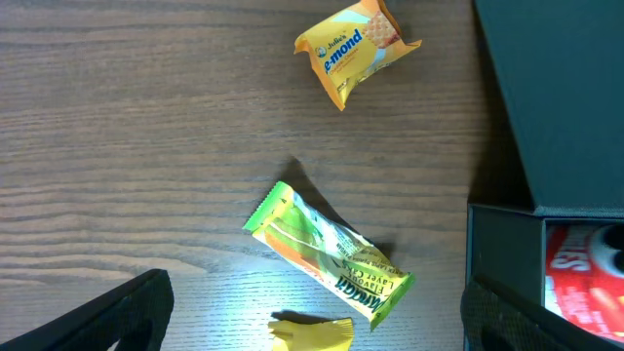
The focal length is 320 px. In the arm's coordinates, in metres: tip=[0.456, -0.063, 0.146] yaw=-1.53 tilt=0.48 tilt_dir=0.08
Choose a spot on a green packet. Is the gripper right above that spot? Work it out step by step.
Green packet: pixel (317, 244)
Spot straight below the gripper: (316, 227)
Gap right in the image ~ 0.000 m
Gap up in the image ~ -0.011 m
Image right, in the arm's axes = (cos(yaw), sin(yaw)) = (cos(-1.53), sin(-1.53)) = (0.041, -0.999)
Image up, in the arm's axes = (-sin(yaw), cos(yaw)) = (0.999, 0.041)
Move = gap right * image right + gap up * image up = 0.000 * (0.041, -0.999) + (-0.011) * (0.999, 0.041) = (-0.011, 0.000) m
New position = tip + move = (0.456, -0.063) + (-0.011, 0.000) = (0.445, -0.063) m
Length of the move = sqrt((-0.011)**2 + 0.000**2) = 0.011 m
Lined up (within 0.02 m)? 0.011 < 0.02, so yes
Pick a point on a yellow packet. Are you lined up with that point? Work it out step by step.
Yellow packet: pixel (328, 335)
Spot straight below the gripper: (316, 227)
Gap right in the image ~ 0.009 m
Gap up in the image ~ -0.082 m
Image right, in the arm's axes = (cos(yaw), sin(yaw)) = (cos(-1.53), sin(-1.53)) = (0.041, -0.999)
Image up, in the arm's axes = (-sin(yaw), cos(yaw)) = (0.999, 0.041)
Move = gap right * image right + gap up * image up = 0.009 * (0.041, -0.999) + (-0.082) * (0.999, 0.041) = (-0.082, -0.012) m
New position = tip + move = (0.456, -0.063) + (-0.082, -0.012) = (0.374, -0.075) m
Length of the move = sqrt((-0.082)**2 + (-0.012)**2) = 0.083 m
Lined up (within 0.02 m)? 0.083 >= 0.02, so no
